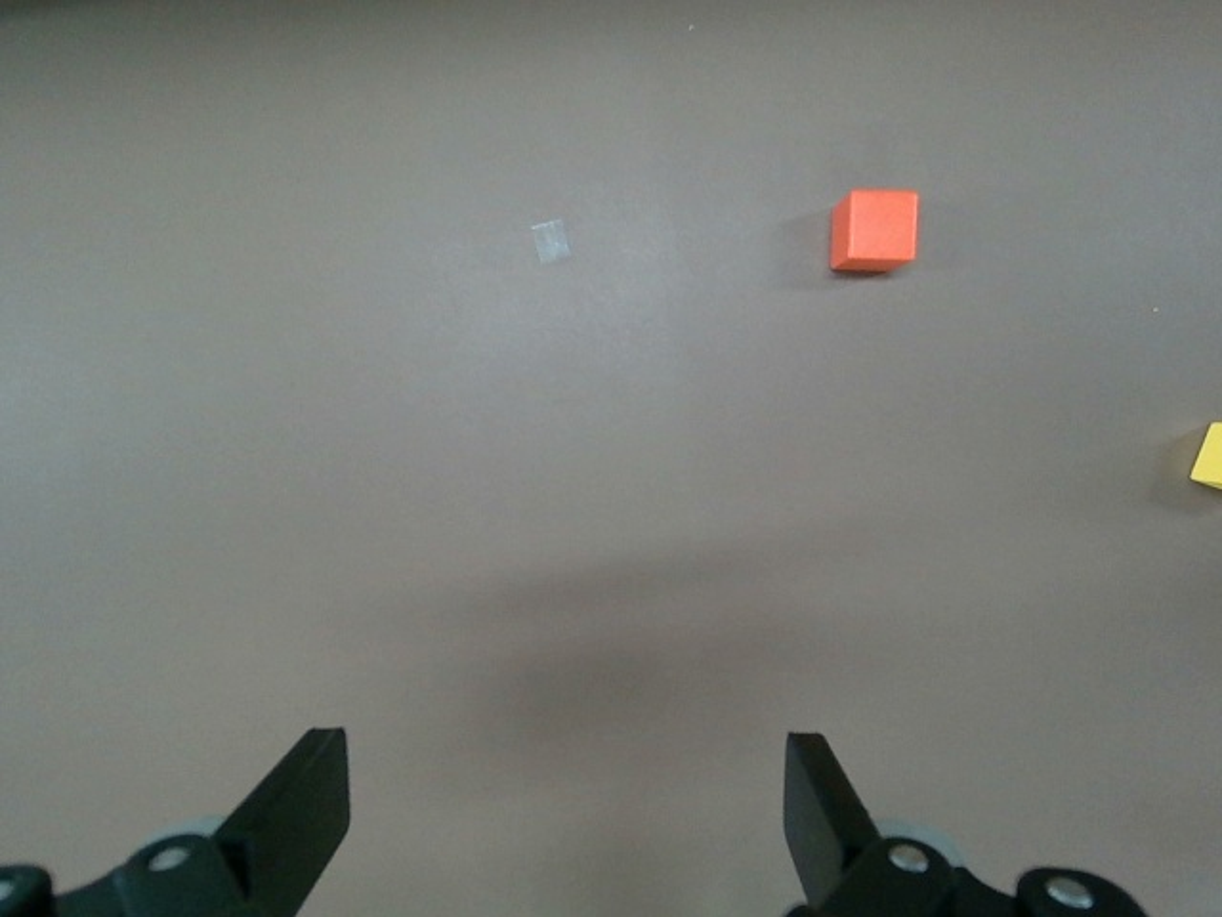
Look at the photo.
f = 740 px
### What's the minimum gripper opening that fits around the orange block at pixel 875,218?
0.057 metres

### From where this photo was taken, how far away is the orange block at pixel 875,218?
0.530 metres

